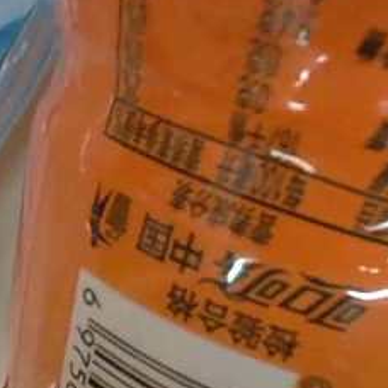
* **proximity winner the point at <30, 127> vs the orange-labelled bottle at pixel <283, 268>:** The orange-labelled bottle at pixel <283, 268>
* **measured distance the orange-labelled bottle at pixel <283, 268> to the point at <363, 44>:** 1.8 centimeters
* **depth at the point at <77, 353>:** 5.9 centimeters
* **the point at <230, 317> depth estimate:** 5.3 centimeters
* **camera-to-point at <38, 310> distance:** 6.3 centimeters
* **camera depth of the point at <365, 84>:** 5.3 centimeters
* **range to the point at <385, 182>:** 5.3 centimeters
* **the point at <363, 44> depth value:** 5.3 centimeters
